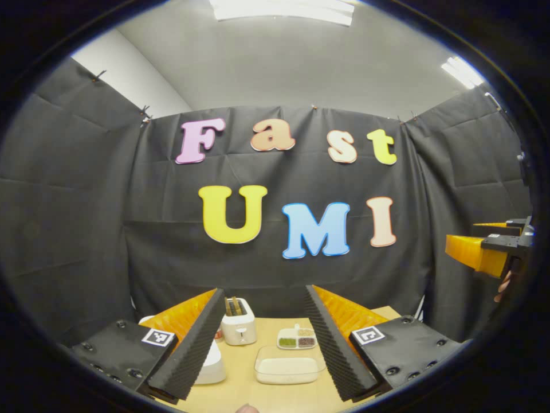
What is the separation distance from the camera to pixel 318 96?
7.528 feet

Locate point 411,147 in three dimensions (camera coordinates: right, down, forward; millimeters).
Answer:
(866, -420, 849)

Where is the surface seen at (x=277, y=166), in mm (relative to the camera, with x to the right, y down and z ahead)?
(13, -249, 970)

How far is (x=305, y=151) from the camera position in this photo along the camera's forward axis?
0.979 m

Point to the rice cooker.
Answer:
(210, 365)

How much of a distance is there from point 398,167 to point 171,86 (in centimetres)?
312.6

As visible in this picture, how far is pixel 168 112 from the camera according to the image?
1.847 meters

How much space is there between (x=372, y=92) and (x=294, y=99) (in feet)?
4.142

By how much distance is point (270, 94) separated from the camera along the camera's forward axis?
2.404m

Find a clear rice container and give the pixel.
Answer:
[286,370]

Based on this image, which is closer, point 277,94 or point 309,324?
point 309,324

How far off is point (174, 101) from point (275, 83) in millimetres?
1544

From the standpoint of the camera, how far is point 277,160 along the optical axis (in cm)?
97.3

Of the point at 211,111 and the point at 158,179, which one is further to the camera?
the point at 211,111

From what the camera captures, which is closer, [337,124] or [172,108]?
[337,124]

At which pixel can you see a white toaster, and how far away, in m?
(238, 326), 0.532 m

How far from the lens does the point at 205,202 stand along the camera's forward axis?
922 mm

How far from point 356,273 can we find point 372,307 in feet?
0.829

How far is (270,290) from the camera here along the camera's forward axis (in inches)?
34.97

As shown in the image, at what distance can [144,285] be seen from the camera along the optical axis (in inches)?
32.36
